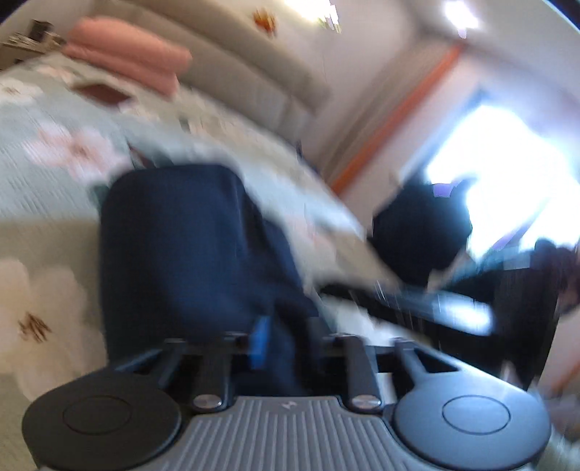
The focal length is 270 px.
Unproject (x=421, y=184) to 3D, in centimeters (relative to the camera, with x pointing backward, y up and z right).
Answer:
(-111.1, 32.9, 60.4)

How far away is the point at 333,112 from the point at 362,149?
451 millimetres

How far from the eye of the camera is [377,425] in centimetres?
4.9

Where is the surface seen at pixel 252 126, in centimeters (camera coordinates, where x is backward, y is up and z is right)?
(-160.3, 83.5, -24.2)

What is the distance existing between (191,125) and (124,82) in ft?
1.174

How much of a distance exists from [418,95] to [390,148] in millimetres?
552

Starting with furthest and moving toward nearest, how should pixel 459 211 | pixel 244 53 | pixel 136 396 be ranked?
pixel 244 53 → pixel 459 211 → pixel 136 396

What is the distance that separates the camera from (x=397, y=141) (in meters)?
1.986

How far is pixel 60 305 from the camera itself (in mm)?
150

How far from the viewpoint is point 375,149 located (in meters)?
2.067

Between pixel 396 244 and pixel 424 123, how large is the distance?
1.386m

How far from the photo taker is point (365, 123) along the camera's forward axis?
2068 mm

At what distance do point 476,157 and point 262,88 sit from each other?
168.9 centimetres

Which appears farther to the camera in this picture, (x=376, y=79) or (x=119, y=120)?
(x=376, y=79)

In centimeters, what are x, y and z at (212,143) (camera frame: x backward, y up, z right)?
(-78.5, 35.7, -24.6)

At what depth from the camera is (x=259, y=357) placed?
9.1 cm

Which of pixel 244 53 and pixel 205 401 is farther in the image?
pixel 244 53

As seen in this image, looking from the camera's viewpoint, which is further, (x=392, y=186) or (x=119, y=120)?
(x=392, y=186)

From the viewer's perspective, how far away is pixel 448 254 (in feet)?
3.596

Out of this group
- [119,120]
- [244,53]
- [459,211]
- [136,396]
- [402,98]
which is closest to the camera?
[136,396]

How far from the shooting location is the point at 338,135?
2.261 metres

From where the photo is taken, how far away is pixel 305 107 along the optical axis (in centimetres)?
186.3

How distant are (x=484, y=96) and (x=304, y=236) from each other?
215.0 cm
